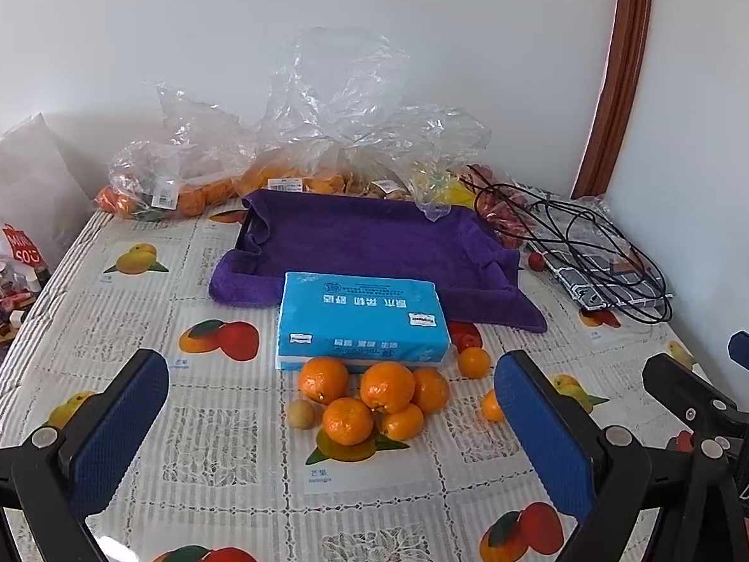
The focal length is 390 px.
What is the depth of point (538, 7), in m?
0.559
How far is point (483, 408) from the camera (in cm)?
32.1
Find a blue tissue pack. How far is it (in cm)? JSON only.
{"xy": [358, 320], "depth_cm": 34.0}
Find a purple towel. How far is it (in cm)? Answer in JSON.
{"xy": [291, 231], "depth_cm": 55.0}
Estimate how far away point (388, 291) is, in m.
0.376
